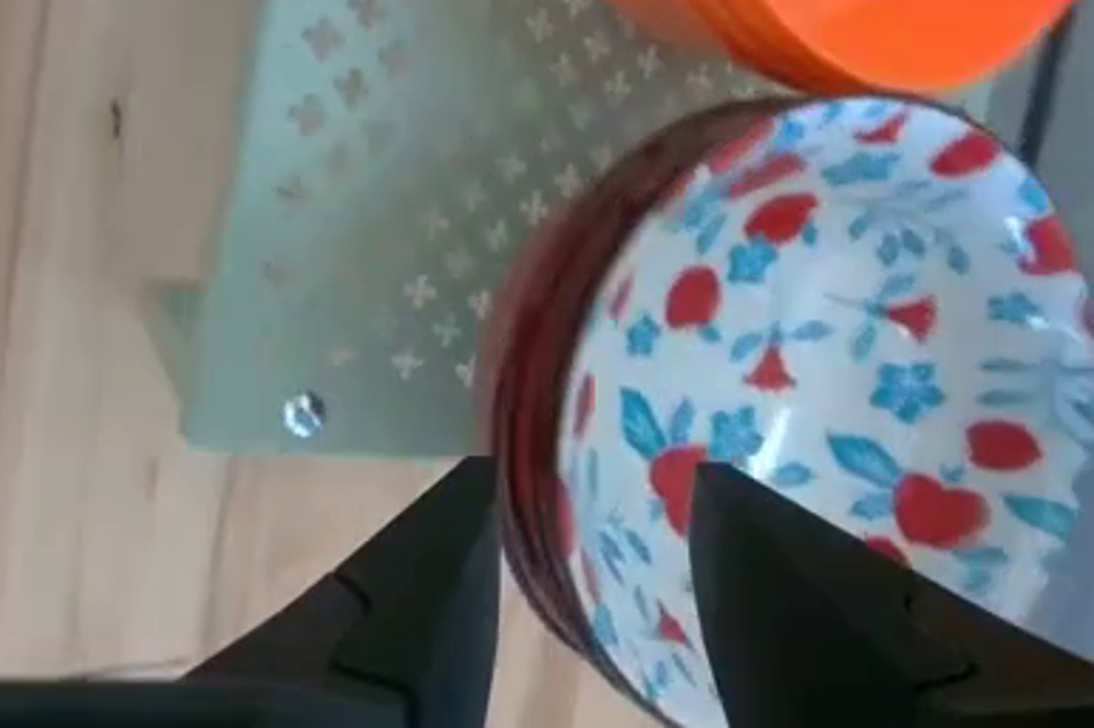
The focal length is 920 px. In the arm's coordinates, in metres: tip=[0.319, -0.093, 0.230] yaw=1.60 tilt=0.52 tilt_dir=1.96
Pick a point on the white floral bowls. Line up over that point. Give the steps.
White floral bowls: at (814, 417)
Spot straight below the gripper: (325, 345)
Error right in the image ~ 0.101 m
Error up in the image ~ -0.018 m
Image right, in the arm's axes = (cos(yaw), sin(yaw)) = (cos(1.60), sin(1.60)) = (-0.029, 1.000)
Image up, in the arm's axes = (-sin(yaw), cos(yaw)) = (-1.000, -0.029)
Move = error right * image right + error up * image up = 0.101 * (-0.029, 1.000) + (-0.018) * (-1.000, -0.029) = (0.015, 0.102) m
New position = tip + move = (0.319, -0.093) + (0.015, 0.102) = (0.334, 0.009) m
Length of the move = sqrt(0.015**2 + 0.102**2) = 0.103 m
Lined up before the move (within 0.02 m)? 0.103 >= 0.02, so no
